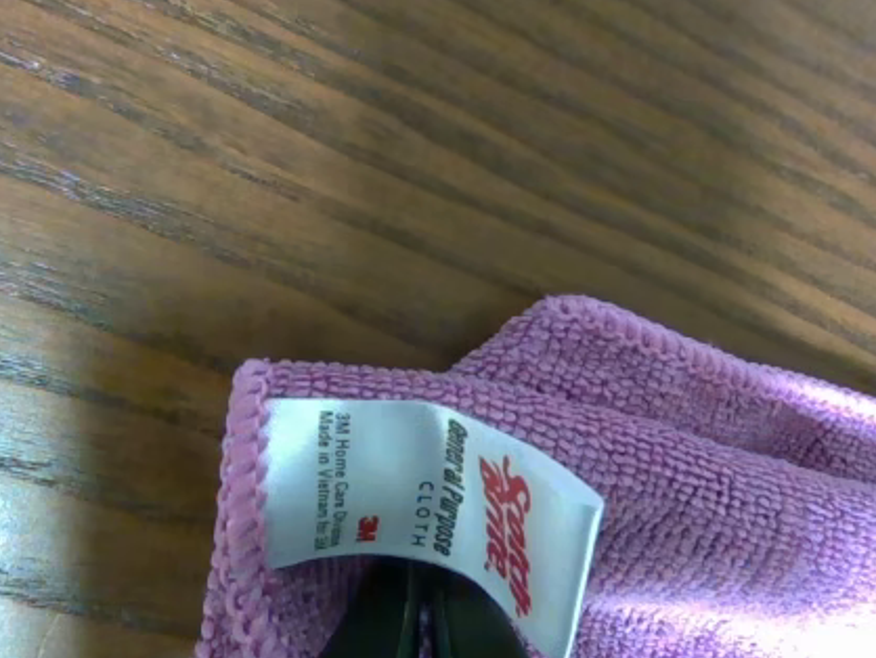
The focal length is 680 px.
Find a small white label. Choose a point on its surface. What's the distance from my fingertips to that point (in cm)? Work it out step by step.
Where the fingertips would meet: at (412, 584), depth ≈ 9.5 cm
Small white label: at (399, 480), depth ≈ 8.1 cm
Ahead = object depth - fingertip depth = 8.1 - 9.5 = -1.4 cm
Right of the fingertips ≈ -0.1 cm
Down from the fingertips ≈ -1.7 cm
Distance = sqrt(ahead^2 + right^2 + down^2) = sqrt((-1.4)^2 + (-0.1)^2 + (-1.7)^2) = 2.2 cm
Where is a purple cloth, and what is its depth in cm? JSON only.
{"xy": [841, 560], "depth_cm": 10.3}
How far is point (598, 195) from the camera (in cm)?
10.0
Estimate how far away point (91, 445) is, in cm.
8.3
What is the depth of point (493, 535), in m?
0.078
